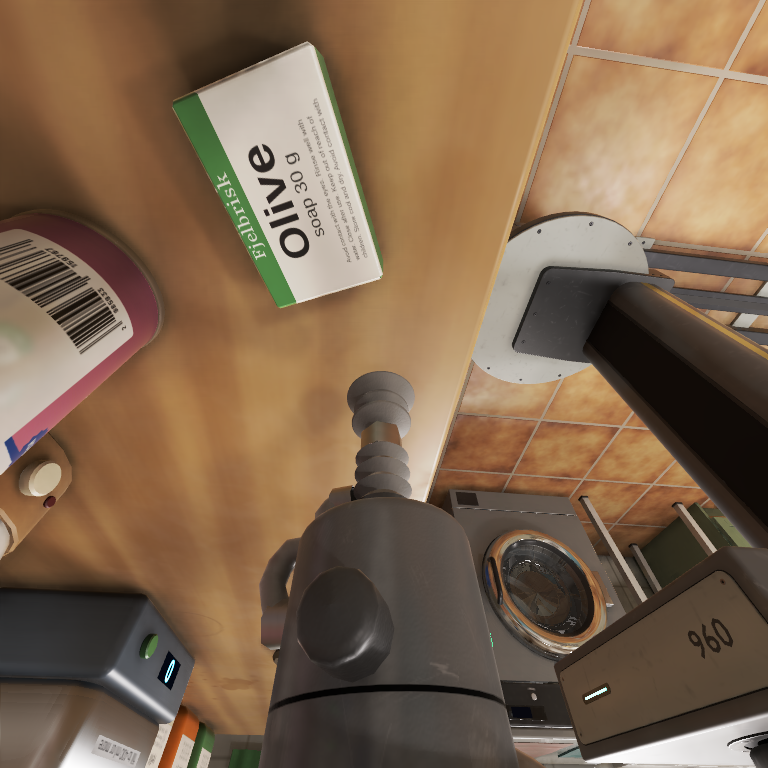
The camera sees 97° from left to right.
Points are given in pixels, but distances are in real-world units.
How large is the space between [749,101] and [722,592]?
1134mm

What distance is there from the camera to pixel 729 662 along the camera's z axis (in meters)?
0.23

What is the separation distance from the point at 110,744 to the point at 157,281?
395 millimetres

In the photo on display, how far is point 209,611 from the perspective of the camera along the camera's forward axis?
0.33 metres

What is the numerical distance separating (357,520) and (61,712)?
0.36 meters

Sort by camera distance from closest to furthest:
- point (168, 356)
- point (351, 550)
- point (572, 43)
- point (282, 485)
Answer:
point (351, 550) < point (168, 356) < point (282, 485) < point (572, 43)

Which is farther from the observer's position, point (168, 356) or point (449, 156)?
point (168, 356)

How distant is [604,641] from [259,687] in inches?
19.19

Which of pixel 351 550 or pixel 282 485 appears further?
pixel 282 485

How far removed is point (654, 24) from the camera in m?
0.70

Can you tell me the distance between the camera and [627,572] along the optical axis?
4.583ft

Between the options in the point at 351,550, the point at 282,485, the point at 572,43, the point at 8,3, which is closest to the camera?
the point at 351,550

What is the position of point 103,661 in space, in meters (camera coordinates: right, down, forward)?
(-0.219, 0.216, 0.264)

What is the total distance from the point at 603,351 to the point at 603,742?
2.270 feet

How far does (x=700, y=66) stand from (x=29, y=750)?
1421 mm

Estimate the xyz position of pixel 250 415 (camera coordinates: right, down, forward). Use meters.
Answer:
(-0.070, 0.016, 0.176)

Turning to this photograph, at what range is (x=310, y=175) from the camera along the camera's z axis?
0.316 feet

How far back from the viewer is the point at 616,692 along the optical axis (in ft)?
1.02

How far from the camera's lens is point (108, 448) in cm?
19.2

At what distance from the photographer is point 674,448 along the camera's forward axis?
590mm

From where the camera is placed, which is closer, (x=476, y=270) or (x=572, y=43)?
(x=476, y=270)

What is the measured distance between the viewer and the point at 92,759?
26.2 cm

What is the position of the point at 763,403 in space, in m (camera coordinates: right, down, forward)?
(0.523, 0.027, 0.467)
